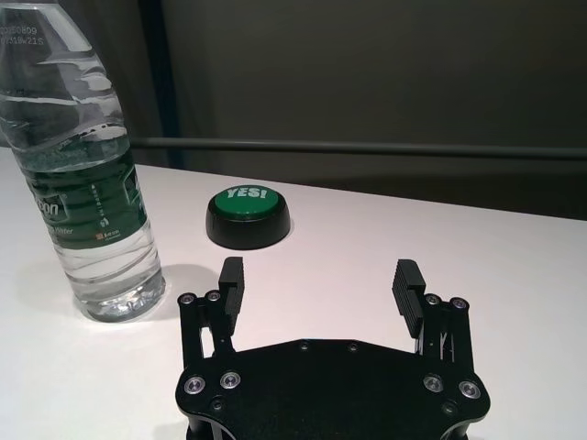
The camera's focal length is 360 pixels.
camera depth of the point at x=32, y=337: 256 millimeters
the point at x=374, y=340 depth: 252 millimeters
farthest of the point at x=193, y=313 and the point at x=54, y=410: the point at x=54, y=410
